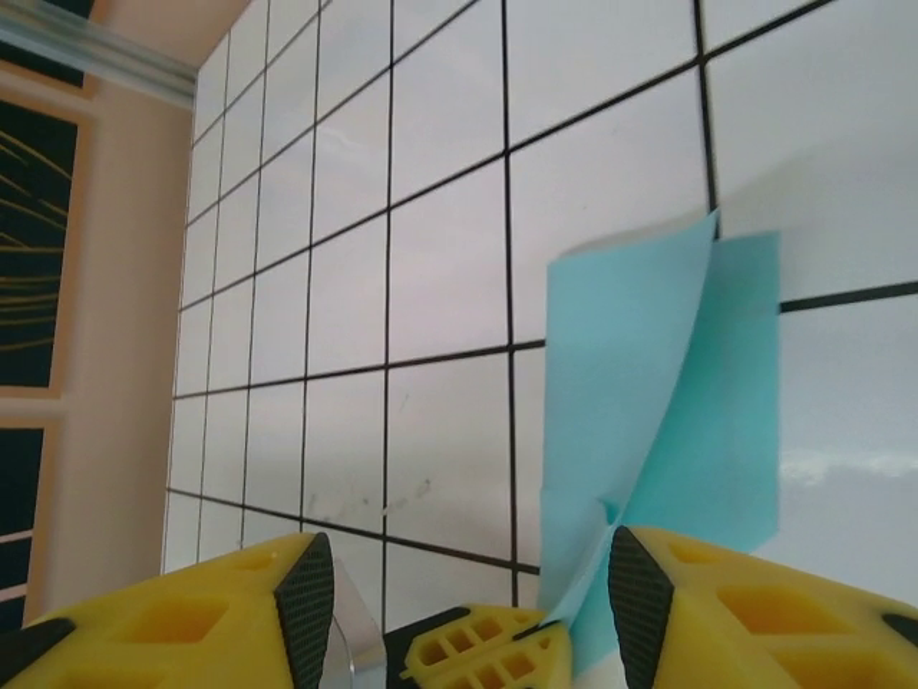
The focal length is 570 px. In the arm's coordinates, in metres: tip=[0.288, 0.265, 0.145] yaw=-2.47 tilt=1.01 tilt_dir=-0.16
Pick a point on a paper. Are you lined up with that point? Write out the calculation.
Paper: pixel (661, 388)
Going straight down, the gripper lands at: (776, 511)
Gap right in the image: about -0.034 m
Gap up in the image: about 0.044 m
Image right, in the arm's axes = (cos(yaw), sin(yaw)) = (cos(-2.47), sin(-2.47)) = (-0.783, -0.622)
Image up, in the arm's axes = (-sin(yaw), cos(yaw)) = (0.622, -0.783)
Move = gap right * image right + gap up * image up = -0.034 * (-0.783, -0.622) + 0.044 * (0.622, -0.783) = (0.054, -0.013) m
Goal = tip + move = (0.288, 0.265) + (0.054, -0.013) = (0.342, 0.252) m
Distance to move = sqrt(0.054^2 + (-0.013)^2) = 0.056 m
Lined up (within 0.02 m)? 0.056 >= 0.02, so no
